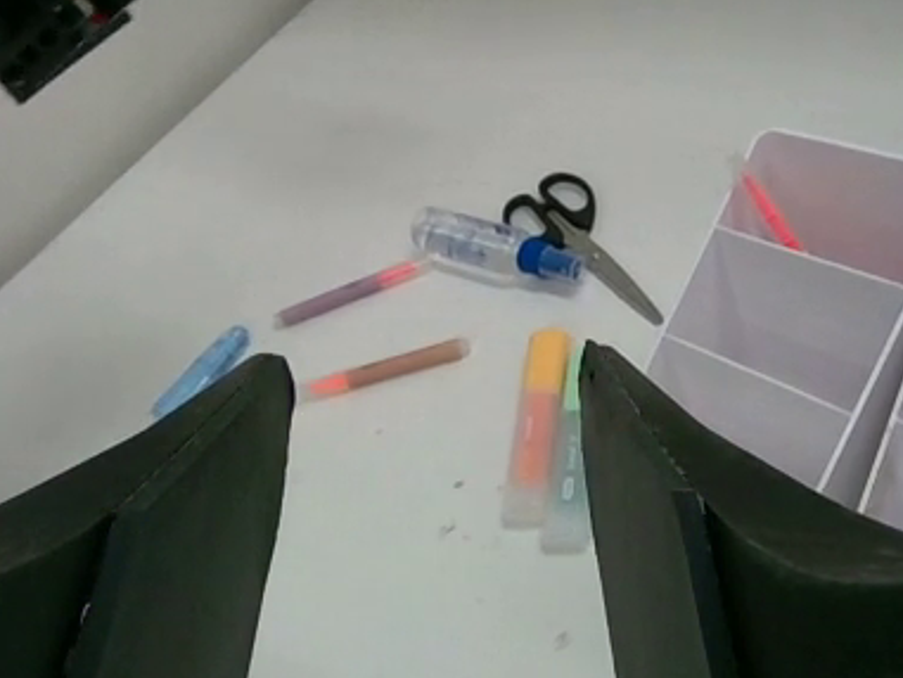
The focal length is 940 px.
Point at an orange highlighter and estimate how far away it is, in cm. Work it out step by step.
Position in the image: (548, 349)
Edges: (521, 527), (551, 330)
Size in pixels = √((551 - 521)² + (527 - 330)²) = 199 px
Actual size ≈ 11.5 cm
Depth = focal length · actual size / size in pixels = 940 · 11.5 / 199 = 54.3 cm
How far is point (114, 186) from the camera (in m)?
0.893
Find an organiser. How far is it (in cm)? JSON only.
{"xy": [785, 342], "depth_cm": 44.9}
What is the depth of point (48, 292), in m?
0.802
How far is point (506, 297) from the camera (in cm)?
60.5
